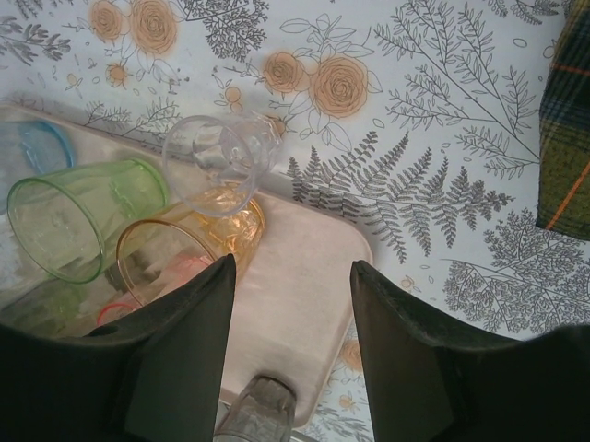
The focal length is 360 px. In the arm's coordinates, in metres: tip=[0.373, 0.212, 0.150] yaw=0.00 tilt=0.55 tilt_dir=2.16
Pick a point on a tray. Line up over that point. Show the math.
Tray: pixel (291, 317)
Where the gripper would land: (354, 175)
Gap right in the image ≈ -0.049 m
Gap up in the image ≈ -0.142 m
Image right, in the arm's axes = (cos(yaw), sin(yaw)) = (cos(0.00), sin(0.00)) = (1.000, 0.000)
Image up, in the arm's axes = (-sin(yaw), cos(yaw)) = (0.000, 1.000)
Move = gap right × image right + gap up × image up = -0.049 × (1.000, 0.000) + (-0.142) × (0.000, 1.000) = (-0.049, -0.142) m
Target = tip + move = (0.373, 0.212) + (-0.049, -0.142) = (0.324, 0.070) m
Length of the move = √((-0.049)² + (-0.142)²) = 0.150 m
Already lined up (within 0.02 m)? 0.150 ≥ 0.02, so no
